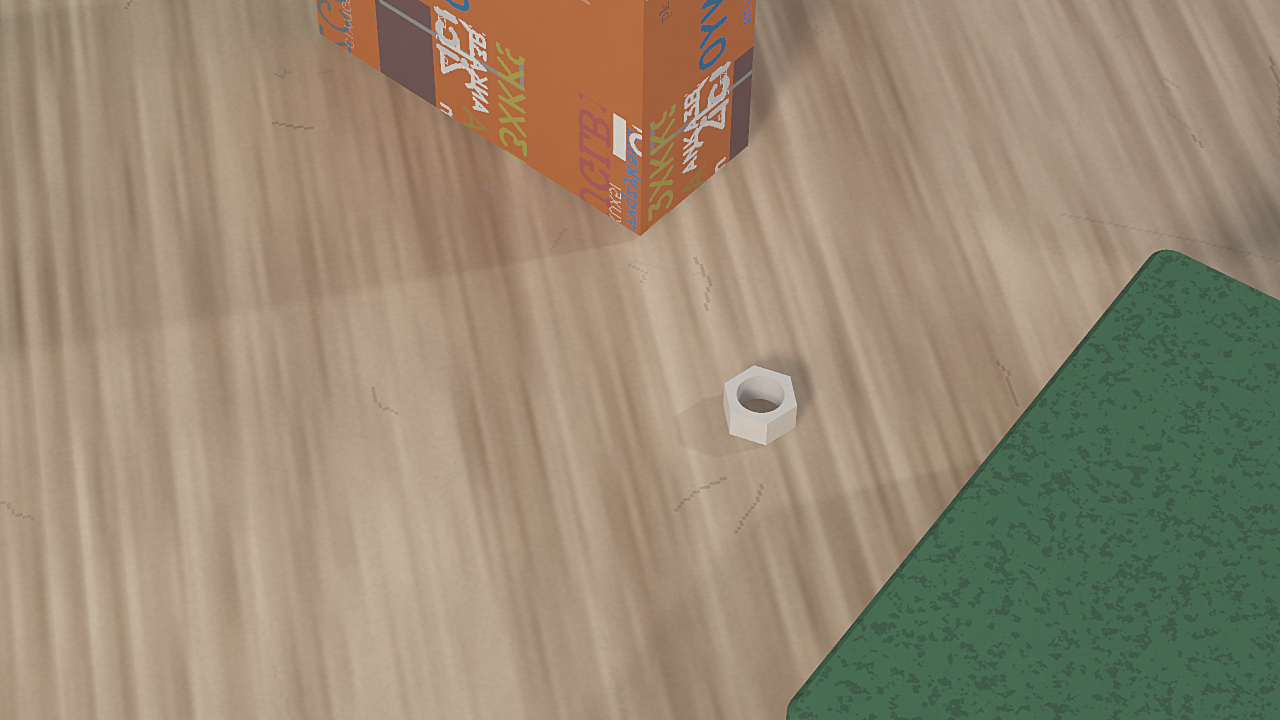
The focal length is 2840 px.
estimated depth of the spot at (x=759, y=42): 0.463 m
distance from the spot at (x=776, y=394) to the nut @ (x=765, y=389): 0.002 m
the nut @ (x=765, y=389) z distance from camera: 0.412 m
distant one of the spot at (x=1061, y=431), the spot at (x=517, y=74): the spot at (x=517, y=74)
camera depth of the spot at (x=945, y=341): 0.421 m
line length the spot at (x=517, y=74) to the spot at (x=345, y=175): 0.033 m
